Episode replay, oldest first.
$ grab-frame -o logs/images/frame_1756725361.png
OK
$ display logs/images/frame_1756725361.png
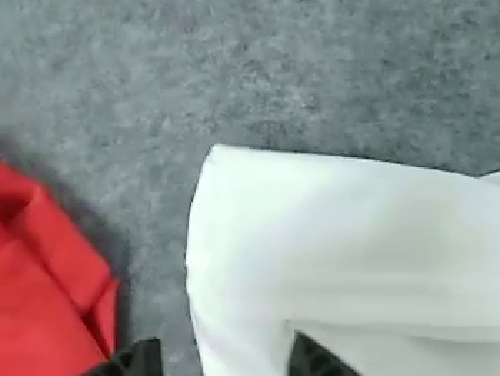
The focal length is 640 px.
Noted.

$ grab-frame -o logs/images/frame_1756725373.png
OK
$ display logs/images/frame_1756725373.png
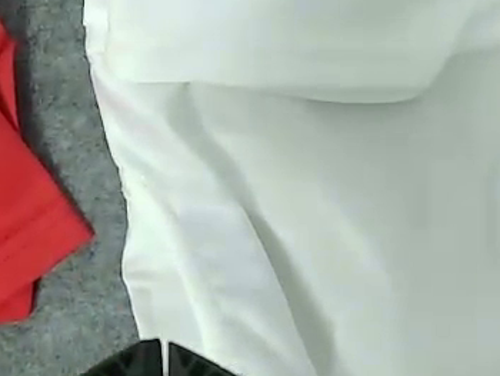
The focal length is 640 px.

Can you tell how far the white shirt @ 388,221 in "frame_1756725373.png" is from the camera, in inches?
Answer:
about 8.8 in
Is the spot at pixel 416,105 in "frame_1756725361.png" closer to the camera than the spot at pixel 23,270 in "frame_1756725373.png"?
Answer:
no
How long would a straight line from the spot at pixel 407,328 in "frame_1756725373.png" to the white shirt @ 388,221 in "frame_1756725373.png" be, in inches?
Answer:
about 1.5 in
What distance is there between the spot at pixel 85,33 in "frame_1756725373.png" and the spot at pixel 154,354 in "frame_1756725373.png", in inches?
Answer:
about 5.5 in
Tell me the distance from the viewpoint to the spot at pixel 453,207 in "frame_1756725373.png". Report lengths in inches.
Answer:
about 8.8 in
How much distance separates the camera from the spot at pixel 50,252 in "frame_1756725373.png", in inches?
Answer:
about 8.3 in
